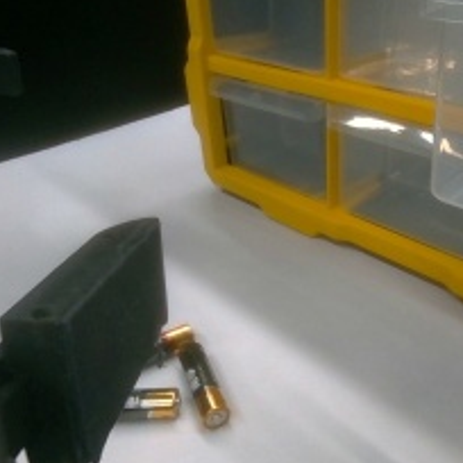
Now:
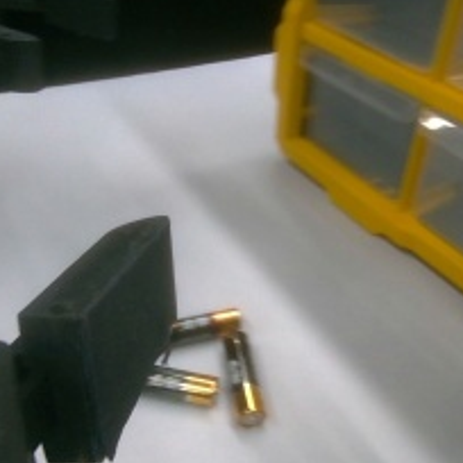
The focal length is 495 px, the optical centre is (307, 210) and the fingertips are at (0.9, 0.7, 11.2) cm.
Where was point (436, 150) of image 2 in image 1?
[349, 141]
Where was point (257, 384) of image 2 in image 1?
[217, 386]
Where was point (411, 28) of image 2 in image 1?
[307, 44]
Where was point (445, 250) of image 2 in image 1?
[381, 234]
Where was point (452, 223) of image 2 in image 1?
[382, 208]
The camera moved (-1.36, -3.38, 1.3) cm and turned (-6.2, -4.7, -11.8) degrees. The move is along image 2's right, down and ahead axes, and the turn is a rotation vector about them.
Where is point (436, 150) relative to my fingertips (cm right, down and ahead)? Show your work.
In image 1: (349, 141)
Lens distortion: small
Corrected for the turn = (349, 141) rotated by (6.2, 4.7, 11.8) degrees = (411, 99)
Disparity in y = 99 - 150 = -51 px
Pixels from centre = 99 - 210 = -111 px
Depth = (focal length × move down - pixels from centre × move ahead) / disparity = (495 × (-3.38) - (-111) × 1.3) / (-51) = (-1673.1 - (-144.3)) / (-51) = -1528.8 / (-51) = 30.0 cm
Right of the camera = (x - centre x) × depth / focal length = (436 - 307) × 30.0 / 495 = 7.8 cm
Down from the camera = (y - centre y) × depth / focal length = (150 - 210) × 30.0 / 495 = -3.6 cm
From the fingertips = (right, down, depth) - fingertips = (7.8, -3.6, 30.0) - (0.9, 0.7, 11.2) = (6.9, -4.3, 18.8) cm
Between the fingers? no
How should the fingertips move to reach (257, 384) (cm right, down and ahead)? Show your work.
In image 1: (217, 386)
Lens distortion: small
Corrected for the turn = (217, 386) rotated by (6.2, 4.7, 11.8) degrees = (233, 309)
Disparity in y = 309 - 384 = -75 px
Pixels from centre = 309 - 210 = 99 px
Depth = (focal length × move down - pixels from centre × move ahead) / disparity = (495 × (-3.38) - 99 × 1.3) / (-75) = (-1673.1 - 128.7) / (-75) = -1801.8 / (-75) = 24.0 cm
Right of the camera = (x - centre x) × depth / focal length = (257 - 307) × 24.0 / 495 = -2.4 cm
Down from the camera = (y - centre y) × depth / focal length = (384 - 210) × 24.0 / 495 = 8.4 cm
From the fingertips = (right, down, depth) - fingertips = (-2.4, 8.4, 24.0) - (0.9, 0.7, 11.2) = (-3.3, 7.7, 12.8) cm
Between the fingers? no
